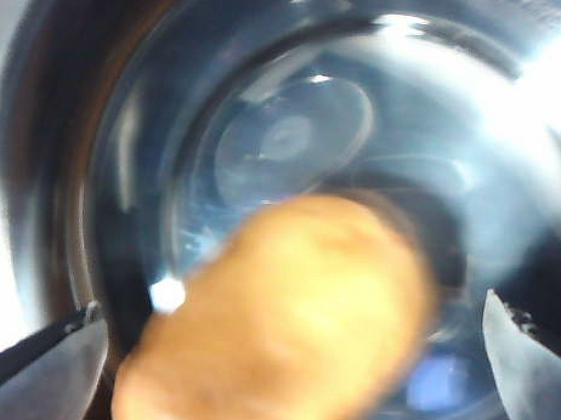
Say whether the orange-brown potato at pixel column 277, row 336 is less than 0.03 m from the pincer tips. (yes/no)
yes
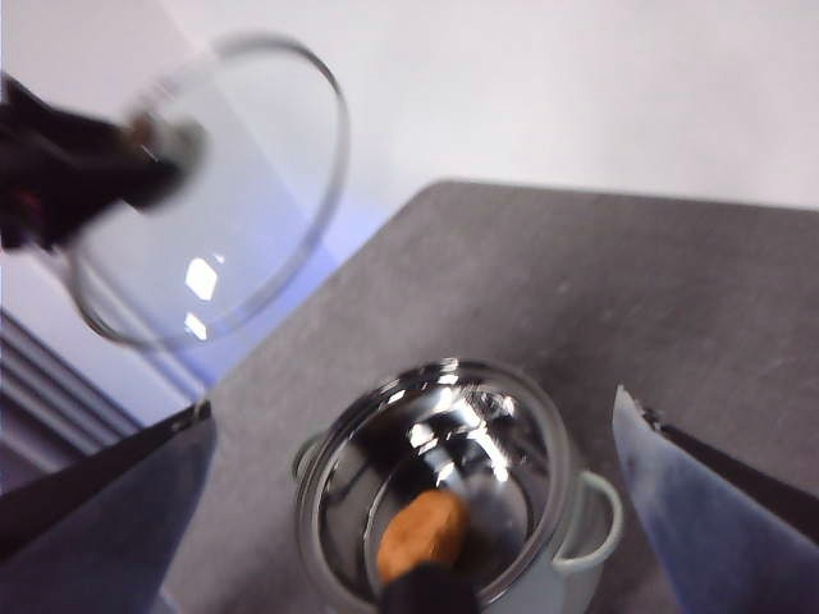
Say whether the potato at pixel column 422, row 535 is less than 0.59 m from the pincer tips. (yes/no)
yes
